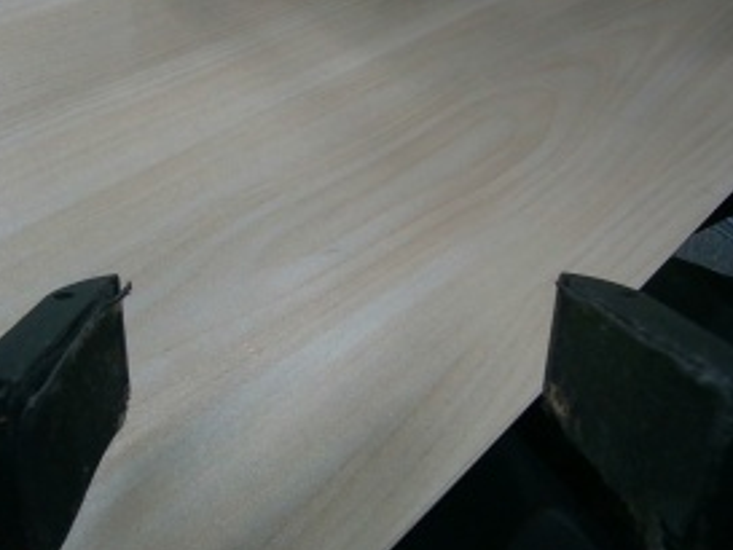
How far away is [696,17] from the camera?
0.264 meters

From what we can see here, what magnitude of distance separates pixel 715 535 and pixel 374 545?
6.1 centimetres

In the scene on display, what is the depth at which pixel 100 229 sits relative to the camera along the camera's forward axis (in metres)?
0.138

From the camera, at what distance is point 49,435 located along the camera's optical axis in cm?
6.6

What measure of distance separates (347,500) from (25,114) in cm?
13.5

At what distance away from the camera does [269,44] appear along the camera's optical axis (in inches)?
7.63

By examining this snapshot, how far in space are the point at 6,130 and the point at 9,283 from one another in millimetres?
52

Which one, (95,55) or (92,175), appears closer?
(92,175)

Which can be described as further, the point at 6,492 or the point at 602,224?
the point at 602,224

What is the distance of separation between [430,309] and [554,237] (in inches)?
1.87

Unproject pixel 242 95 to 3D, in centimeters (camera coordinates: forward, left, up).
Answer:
(17.7, 3.8, 5.6)

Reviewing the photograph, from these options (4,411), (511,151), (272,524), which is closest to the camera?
(4,411)

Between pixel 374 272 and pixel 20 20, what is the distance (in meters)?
0.144

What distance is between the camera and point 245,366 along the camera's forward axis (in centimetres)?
12.7

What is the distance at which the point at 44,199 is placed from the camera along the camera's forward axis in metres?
0.139

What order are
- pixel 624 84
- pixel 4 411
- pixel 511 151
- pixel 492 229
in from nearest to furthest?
1. pixel 4 411
2. pixel 492 229
3. pixel 511 151
4. pixel 624 84

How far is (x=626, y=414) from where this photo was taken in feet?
0.263

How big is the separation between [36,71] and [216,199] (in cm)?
7.4

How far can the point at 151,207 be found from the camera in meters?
0.145

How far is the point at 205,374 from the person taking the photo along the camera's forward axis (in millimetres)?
124

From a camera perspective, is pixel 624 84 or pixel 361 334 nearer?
pixel 361 334

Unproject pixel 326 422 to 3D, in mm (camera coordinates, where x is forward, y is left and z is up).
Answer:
(124, 9, -31)

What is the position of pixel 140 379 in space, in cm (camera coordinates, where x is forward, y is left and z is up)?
(11.9, 4.8, -2.2)
